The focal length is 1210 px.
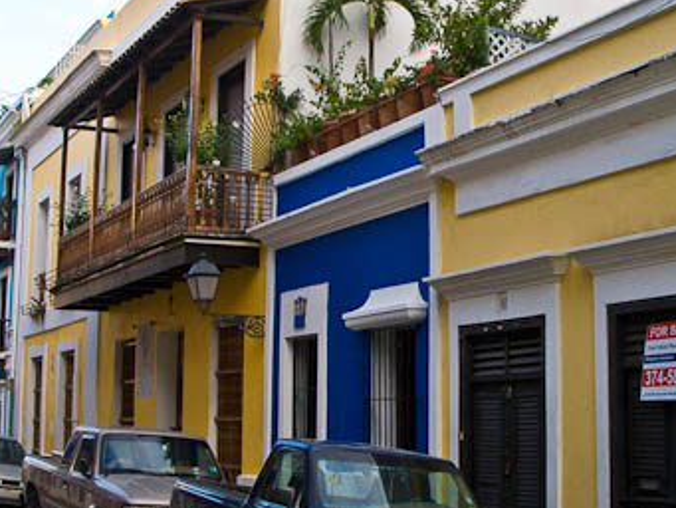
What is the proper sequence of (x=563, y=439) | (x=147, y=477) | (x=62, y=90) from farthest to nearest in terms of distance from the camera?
1. (x=62, y=90)
2. (x=147, y=477)
3. (x=563, y=439)

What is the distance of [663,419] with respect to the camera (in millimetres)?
9441

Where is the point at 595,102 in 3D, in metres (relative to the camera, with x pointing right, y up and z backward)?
(2.19, 1.29, -10.16)

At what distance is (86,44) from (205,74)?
10.2 metres

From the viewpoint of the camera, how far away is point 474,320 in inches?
464

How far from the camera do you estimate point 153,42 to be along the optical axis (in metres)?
18.0

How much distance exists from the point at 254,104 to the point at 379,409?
555 centimetres

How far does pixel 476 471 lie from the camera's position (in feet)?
38.1

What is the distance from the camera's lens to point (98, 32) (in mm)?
27338

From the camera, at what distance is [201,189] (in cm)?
1660

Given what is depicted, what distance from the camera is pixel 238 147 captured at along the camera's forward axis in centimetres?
1745

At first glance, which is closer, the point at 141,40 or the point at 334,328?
the point at 334,328

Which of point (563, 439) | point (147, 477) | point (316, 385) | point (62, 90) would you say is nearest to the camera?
point (563, 439)

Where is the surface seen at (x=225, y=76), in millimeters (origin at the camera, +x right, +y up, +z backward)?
(-1730, 2731, -18859)

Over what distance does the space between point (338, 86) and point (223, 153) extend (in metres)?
1.89

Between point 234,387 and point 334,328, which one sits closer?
point 334,328

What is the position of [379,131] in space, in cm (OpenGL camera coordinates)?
(48, 139, -1380)

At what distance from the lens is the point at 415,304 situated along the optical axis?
1267cm

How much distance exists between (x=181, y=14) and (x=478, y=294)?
7229 millimetres

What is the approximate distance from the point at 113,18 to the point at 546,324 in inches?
654

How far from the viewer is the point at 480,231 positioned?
11.9m

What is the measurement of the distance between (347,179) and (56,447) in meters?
13.7

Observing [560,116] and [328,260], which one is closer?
[560,116]
